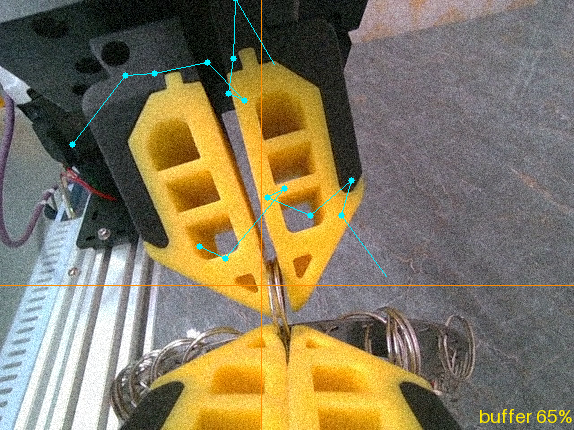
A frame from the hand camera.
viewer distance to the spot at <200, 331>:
31.0 cm
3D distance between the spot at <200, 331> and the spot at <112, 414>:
9.0 cm
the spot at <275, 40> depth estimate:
8.1 cm
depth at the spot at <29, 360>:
31.7 cm
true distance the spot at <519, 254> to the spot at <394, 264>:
11.1 cm
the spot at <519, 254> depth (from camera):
31.1 cm
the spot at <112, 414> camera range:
27.8 cm
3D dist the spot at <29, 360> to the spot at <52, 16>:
35.2 cm
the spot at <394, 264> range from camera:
32.4 cm
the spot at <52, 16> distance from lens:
7.6 cm
